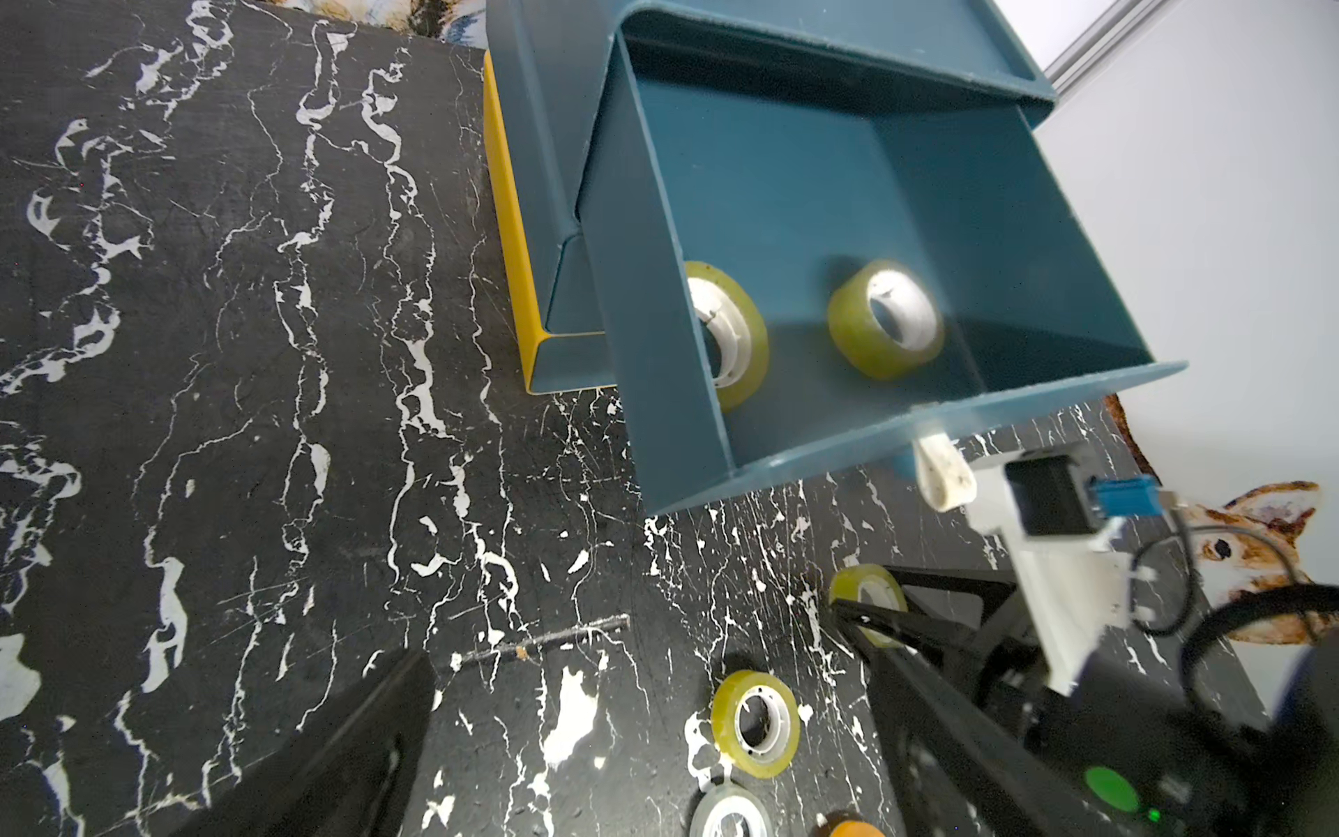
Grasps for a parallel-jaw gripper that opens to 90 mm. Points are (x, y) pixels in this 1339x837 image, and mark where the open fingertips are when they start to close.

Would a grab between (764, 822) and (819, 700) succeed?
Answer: No

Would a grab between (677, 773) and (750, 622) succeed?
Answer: No

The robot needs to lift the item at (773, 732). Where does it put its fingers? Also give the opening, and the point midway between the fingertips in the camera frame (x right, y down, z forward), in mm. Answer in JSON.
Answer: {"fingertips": [[741, 795], [760, 652]], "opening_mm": 69, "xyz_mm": [57, 172, 276]}

